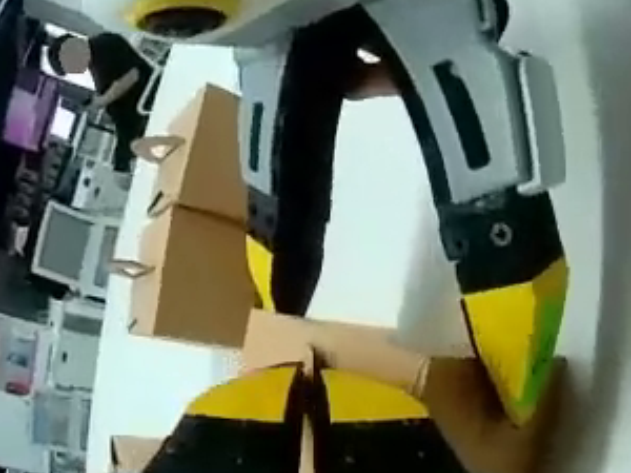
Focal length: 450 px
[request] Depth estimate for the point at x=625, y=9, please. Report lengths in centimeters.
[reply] 13.7 cm
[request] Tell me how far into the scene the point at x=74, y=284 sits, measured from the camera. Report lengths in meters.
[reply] 2.270 m
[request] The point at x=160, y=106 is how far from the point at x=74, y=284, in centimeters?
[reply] 178.4 cm
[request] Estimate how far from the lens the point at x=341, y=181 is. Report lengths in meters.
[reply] 0.291 m
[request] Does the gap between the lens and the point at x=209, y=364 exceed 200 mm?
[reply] yes
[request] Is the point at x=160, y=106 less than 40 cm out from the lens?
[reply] no
